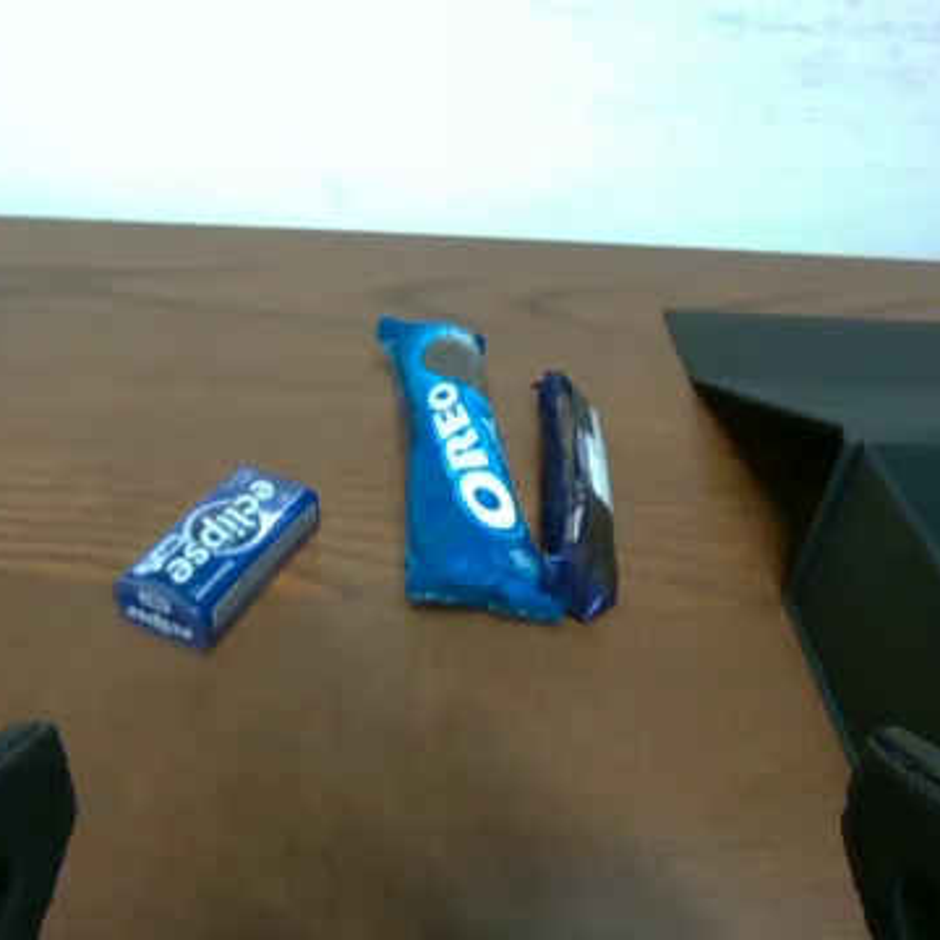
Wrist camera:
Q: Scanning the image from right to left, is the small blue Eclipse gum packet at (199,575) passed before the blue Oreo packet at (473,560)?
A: No
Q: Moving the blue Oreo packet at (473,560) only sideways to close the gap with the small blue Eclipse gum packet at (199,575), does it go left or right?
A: Left
